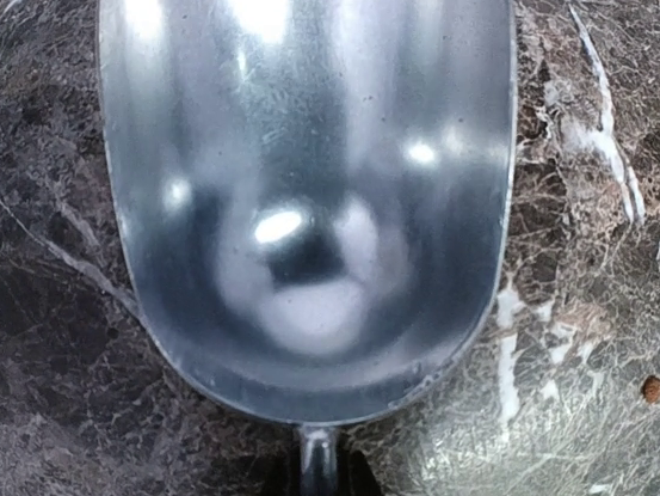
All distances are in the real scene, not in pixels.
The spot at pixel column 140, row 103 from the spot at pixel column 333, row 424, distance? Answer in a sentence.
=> I get 9.1 cm.
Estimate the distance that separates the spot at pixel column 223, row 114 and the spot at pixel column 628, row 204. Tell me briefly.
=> Just about 11.7 cm.
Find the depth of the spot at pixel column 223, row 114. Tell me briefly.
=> About 9.2 cm.
